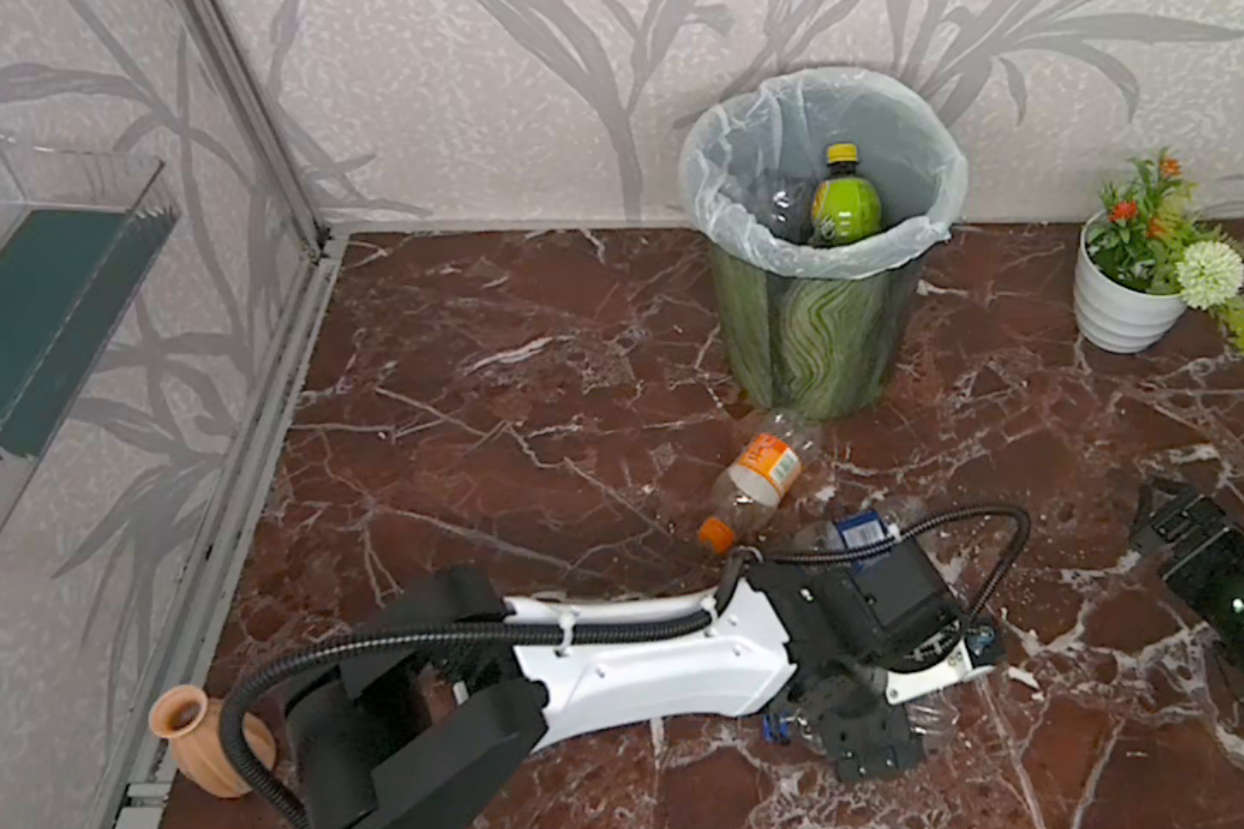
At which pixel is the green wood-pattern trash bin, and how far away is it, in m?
(811, 350), 0.962 m
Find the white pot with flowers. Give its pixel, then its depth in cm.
(1148, 254), 102.9 cm
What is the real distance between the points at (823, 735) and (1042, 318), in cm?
56.8
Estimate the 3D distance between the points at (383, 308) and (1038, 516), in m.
0.73
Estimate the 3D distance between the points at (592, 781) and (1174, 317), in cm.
71.8
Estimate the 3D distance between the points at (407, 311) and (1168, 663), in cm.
84.9
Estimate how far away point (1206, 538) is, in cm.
73.7
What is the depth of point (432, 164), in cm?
120.4
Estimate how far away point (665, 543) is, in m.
0.97
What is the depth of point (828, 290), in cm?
89.1
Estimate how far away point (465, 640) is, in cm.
50.5
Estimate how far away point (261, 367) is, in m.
1.17
